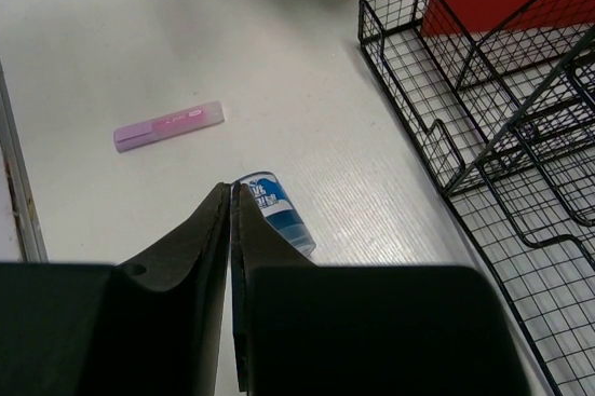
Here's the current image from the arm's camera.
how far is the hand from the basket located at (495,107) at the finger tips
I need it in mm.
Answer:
343
